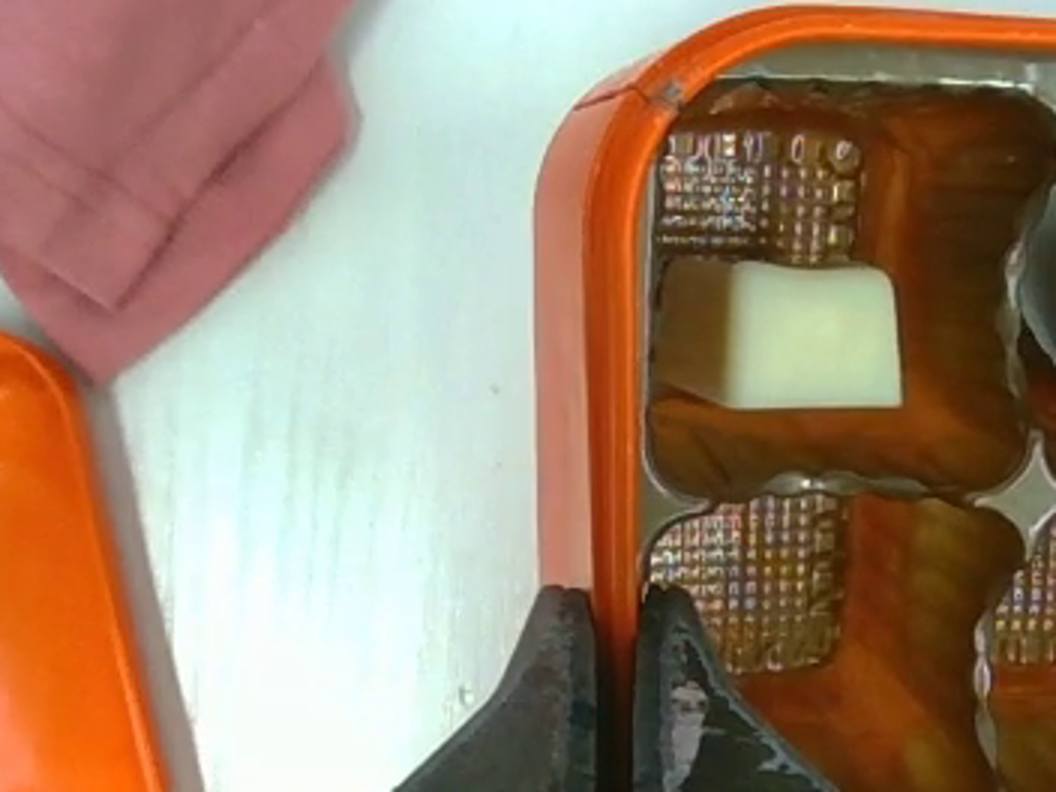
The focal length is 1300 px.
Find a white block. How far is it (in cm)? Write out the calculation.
Position in the image: (775, 331)
Opposite edges: (778, 268), (778, 409)
Size in the image = 409 - 268 = 141 px
Physical size: about 1.7 cm
Depth = focal length * physical size / size in the image = 1300 * 1.7 / 141 = 15.7 cm
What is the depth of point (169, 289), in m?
0.238
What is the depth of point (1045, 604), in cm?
18.1
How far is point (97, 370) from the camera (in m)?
0.236
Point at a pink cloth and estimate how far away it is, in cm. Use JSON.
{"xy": [121, 97], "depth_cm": 21.8}
